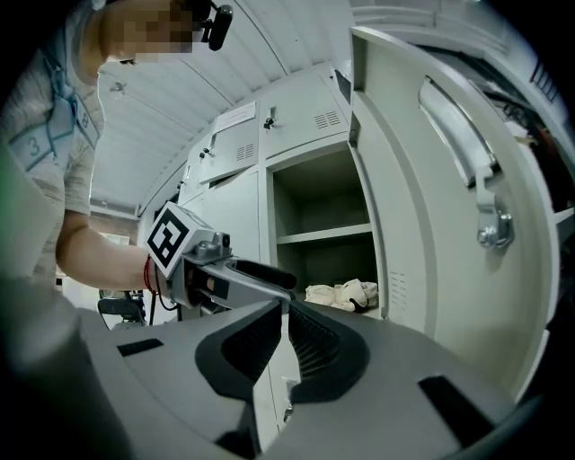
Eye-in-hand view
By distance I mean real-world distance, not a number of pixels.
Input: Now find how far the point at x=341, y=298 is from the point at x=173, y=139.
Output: 256.4 cm
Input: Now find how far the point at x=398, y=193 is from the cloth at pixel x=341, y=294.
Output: 25.0 cm
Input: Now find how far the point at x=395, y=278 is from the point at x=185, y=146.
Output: 264.8 cm
